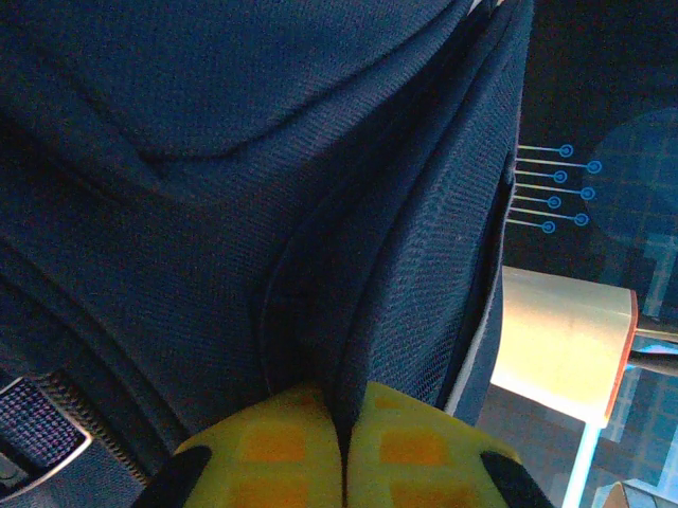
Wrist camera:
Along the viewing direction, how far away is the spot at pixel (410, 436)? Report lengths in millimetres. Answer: 65 millimetres
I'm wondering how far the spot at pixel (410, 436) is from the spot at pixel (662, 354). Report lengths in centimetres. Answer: 50.6 centimetres
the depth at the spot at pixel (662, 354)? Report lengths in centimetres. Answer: 43.6 centimetres
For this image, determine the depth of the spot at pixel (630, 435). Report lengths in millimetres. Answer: 552 millimetres
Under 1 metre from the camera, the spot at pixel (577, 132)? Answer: yes
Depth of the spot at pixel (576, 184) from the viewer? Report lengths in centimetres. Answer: 57.9 centimetres
